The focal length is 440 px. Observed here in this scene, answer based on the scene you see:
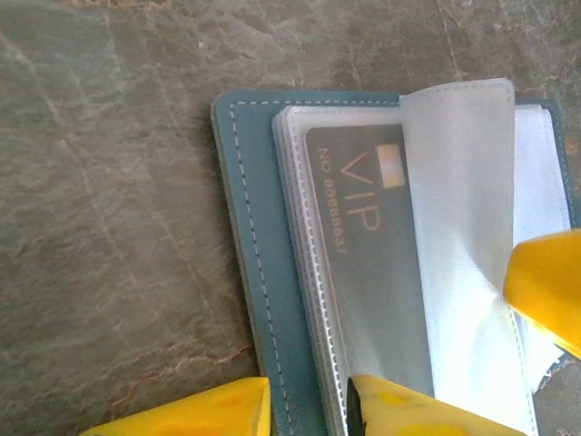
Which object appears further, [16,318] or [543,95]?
[543,95]

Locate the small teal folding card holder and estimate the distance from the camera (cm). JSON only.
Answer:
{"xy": [248, 249], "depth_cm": 9.4}

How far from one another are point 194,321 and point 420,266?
0.196ft

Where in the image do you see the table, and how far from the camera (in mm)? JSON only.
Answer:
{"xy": [81, 192], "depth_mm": 82}

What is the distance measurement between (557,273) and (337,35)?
86 millimetres

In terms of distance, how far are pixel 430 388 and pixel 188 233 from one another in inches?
2.94

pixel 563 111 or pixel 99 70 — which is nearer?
pixel 99 70

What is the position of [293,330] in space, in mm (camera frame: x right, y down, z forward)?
(1, 25, 96)

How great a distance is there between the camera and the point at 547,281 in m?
0.107

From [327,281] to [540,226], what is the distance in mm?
107

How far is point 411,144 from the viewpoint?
4.60 inches

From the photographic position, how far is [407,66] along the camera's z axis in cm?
14.0

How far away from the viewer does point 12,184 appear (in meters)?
0.076

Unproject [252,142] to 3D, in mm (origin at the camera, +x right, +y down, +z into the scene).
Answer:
(-8, -16, 96)

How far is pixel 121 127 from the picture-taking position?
0.088 metres

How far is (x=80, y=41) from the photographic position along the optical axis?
86 mm

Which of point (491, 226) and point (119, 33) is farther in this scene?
point (491, 226)

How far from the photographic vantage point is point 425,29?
148mm

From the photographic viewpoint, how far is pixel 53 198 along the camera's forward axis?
79mm
